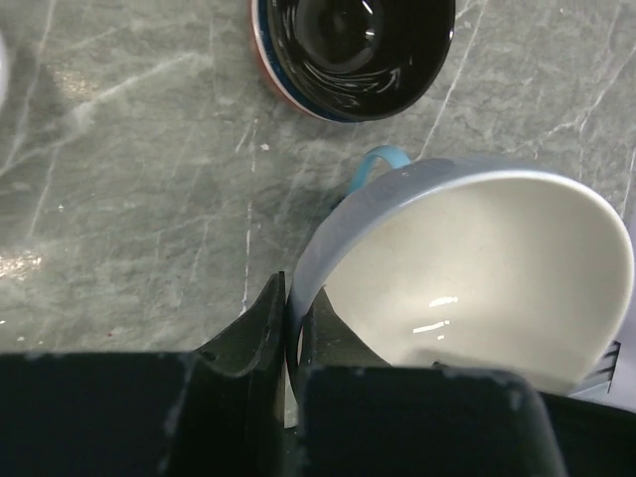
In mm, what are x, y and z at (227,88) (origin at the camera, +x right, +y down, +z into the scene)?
(-63, -108, 274)

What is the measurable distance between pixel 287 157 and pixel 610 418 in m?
0.25

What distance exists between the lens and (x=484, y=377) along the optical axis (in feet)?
0.11

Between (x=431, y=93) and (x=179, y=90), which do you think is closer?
(x=179, y=90)

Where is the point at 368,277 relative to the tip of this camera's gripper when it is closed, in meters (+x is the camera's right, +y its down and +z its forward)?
(0.028, -0.002, 0.016)

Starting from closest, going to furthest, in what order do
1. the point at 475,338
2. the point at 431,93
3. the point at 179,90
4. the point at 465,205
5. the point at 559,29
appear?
the point at 465,205
the point at 475,338
the point at 179,90
the point at 431,93
the point at 559,29

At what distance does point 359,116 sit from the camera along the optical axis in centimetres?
22.9

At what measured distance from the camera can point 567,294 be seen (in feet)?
0.50

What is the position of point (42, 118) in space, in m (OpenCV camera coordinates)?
(-0.164, -0.073, 0.230)

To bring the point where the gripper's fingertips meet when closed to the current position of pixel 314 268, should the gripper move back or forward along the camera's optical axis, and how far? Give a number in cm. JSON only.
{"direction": "back", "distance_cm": 3.7}

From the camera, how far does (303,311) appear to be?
4.22 inches

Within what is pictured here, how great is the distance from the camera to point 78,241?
0.828 feet

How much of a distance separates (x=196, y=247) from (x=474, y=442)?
0.914ft

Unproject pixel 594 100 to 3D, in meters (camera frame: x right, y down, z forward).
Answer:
(0.344, -0.173, 0.475)

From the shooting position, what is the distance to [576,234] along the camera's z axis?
0.450 feet

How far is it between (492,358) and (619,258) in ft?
0.21

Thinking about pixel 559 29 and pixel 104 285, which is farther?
pixel 559 29

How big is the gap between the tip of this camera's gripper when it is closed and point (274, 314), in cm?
4.6

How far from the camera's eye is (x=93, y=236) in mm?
256

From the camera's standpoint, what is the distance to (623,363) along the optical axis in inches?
25.34

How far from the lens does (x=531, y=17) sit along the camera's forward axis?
395 mm

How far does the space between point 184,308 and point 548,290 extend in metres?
0.24

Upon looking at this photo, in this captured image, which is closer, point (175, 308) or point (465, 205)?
point (465, 205)

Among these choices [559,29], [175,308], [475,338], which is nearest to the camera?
[475,338]

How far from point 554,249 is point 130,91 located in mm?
253

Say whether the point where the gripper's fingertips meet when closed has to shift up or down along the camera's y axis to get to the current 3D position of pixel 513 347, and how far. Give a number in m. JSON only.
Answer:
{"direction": "down", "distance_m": 0.028}

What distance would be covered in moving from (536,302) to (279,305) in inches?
4.52
